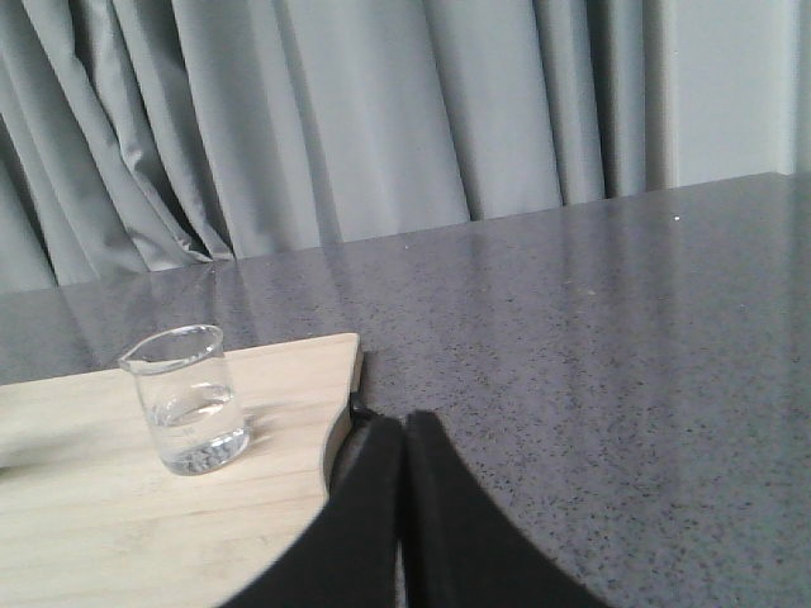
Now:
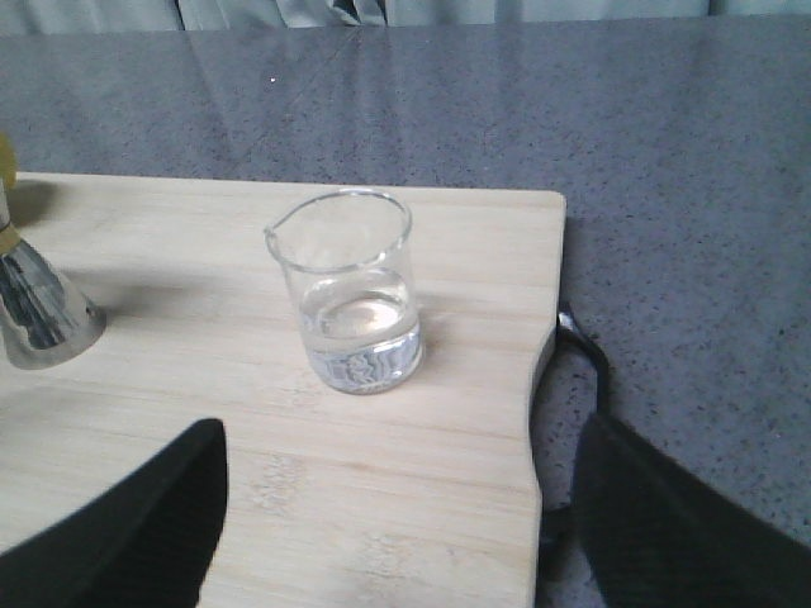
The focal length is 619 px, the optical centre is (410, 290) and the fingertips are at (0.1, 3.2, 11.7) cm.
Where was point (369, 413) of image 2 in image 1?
[207, 482]
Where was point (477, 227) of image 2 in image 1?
[294, 362]
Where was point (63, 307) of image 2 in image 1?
out of view
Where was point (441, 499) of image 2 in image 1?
[257, 514]
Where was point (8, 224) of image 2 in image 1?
out of view
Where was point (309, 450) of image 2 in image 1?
[161, 513]
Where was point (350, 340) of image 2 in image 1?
[188, 429]
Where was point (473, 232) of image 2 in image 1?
[291, 365]
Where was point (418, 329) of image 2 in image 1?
[243, 422]
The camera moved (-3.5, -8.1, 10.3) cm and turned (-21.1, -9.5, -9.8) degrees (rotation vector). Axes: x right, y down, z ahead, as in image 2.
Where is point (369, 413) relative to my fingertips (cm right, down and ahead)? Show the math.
Same point in image 1: (207, 482)
Lens distortion: small
Corrected for the turn = (207, 482) rotated by (21.1, 9.5, 9.8) degrees = (313, 220)
Parallax in y = 220 - 413 = -193 px
Pixels from centre = 220 - 290 = -70 px
Depth = (focal length * move down - pixels from centre * move ahead) / parallax = (619 * (-8.1) - (-70) * 10.3) / (-193) = (-5013.9 - (-721)) / (-193) = -4292.9 / (-193) = 22.2 cm
Right of the camera = (x - centre x) * depth / focal length = (369 - 410) * 22.2 / 619 = -1.5 cm
Down from the camera = (y - centre y) * depth / focal length = (413 - 290) * 22.2 / 619 = 4.4 cm
From the fingertips = (right, down, depth) - fingertips = (-1.5, 4.4, 22.2) - (0.1, 3.2, 11.7) = (-1.6, 1.2, 10.5) cm
Would the fingertips close on that exact spot? no
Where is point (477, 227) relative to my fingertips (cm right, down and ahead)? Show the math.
Same point in image 1: (294, 362)
Lens distortion: small
Corrected for the turn = (294, 362) rotated by (21.1, 9.5, 9.8) degrees = (406, 119)
Parallax in y = 119 - 227 = -108 px
Pixels from centre = 119 - 290 = -171 px
Depth = (focal length * move down - pixels from centre * move ahead) / parallax = (619 * (-8.1) - (-171) * 10.3) / (-108) = (-5013.9 - (-1761.3)) / (-108) = -3252.6 / (-108) = 30.1 cm
Right of the camera = (x - centre x) * depth / focal length = (477 - 410) * 30.1 / 619 = 3.3 cm
Down from the camera = (y - centre y) * depth / focal length = (227 - 290) * 30.1 / 619 = -3.1 cm
From the fingertips = (right, down, depth) - fingertips = (3.3, -3.1, 30.1) - (0.1, 3.2, 11.7) = (3.2, -6.3, 18.4) cm
Would the fingertips close on that exact spot? no
